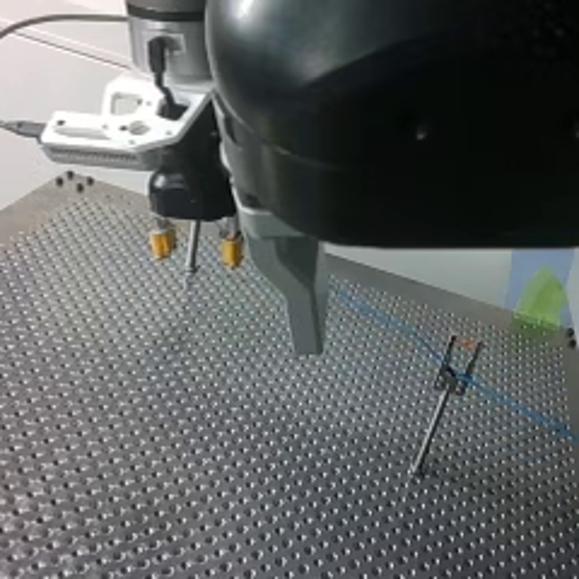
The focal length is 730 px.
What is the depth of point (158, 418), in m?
0.710
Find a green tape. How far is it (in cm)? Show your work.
Position in the image: (544, 297)
Endpoints: (536, 324), (549, 270)
Size in pixels = sqrt((549 - 536)^2 + (324 - 270)^2) = 56 px
True size: about 8.3 cm
Depth = focal length * true size / size in pixels = 730 * 8.3 / 56 = 108.2 cm
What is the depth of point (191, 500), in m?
0.639
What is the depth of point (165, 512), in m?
0.622
